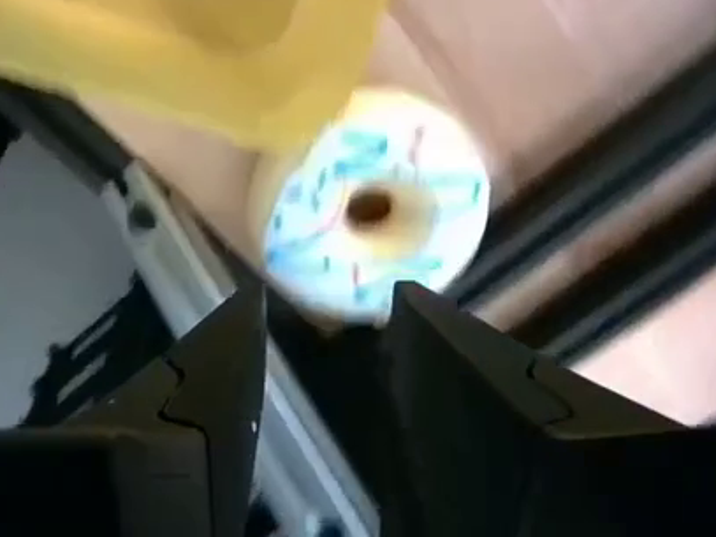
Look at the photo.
Measured at the fingertips, my distance to the yellow bin at (166, 9) is 4.9 in.
